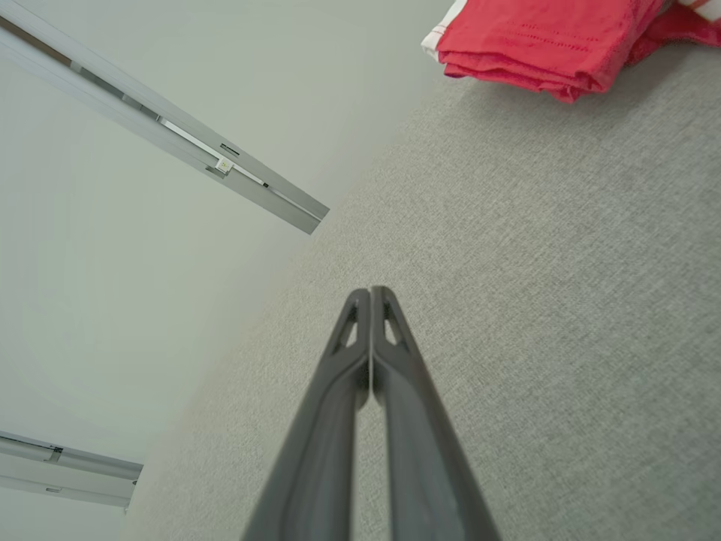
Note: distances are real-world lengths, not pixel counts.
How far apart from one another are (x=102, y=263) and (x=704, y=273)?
929 millimetres

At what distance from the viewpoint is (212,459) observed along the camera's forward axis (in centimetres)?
36.6

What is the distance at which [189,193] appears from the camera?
73.0 cm

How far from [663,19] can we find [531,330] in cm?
16.6

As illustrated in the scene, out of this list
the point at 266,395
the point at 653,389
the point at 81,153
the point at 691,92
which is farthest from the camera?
the point at 81,153

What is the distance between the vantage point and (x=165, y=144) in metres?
0.672

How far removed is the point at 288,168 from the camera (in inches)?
29.03

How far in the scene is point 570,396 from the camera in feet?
0.492

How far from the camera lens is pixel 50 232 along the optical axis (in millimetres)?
714

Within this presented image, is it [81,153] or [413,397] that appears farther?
[81,153]

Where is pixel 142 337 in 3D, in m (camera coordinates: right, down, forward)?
(-0.534, 0.165, 0.895)

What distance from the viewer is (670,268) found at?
143mm

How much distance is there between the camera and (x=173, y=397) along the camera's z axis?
1025mm

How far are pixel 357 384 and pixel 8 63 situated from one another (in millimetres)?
816

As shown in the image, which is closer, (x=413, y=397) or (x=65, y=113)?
(x=413, y=397)

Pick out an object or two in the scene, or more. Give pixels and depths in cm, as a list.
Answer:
- garment (554, 37): 18.3 cm

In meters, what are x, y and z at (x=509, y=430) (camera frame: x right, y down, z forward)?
(0.066, 0.070, 0.162)

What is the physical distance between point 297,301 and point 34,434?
3.745ft
